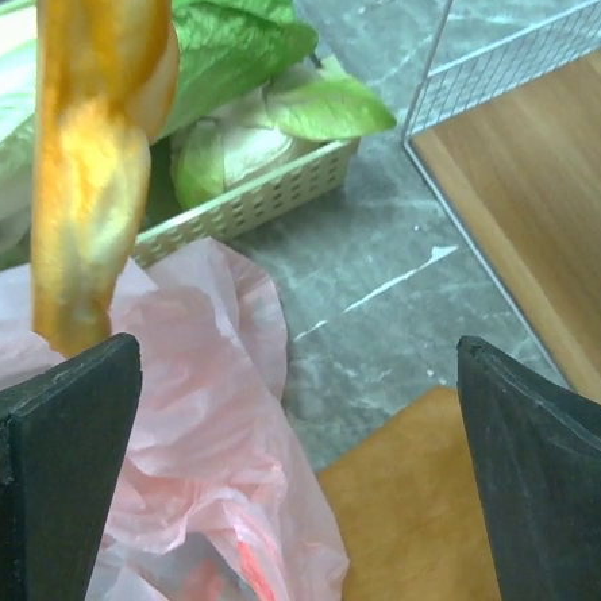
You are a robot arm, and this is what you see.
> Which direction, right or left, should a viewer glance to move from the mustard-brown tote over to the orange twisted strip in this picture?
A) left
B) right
A) left
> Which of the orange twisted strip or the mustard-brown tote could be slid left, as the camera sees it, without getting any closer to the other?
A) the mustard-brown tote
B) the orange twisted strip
B) the orange twisted strip
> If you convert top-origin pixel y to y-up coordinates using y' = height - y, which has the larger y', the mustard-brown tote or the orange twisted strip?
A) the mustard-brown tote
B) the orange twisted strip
B) the orange twisted strip
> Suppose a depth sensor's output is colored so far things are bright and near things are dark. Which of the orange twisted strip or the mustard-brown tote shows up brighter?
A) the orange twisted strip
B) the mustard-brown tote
B) the mustard-brown tote
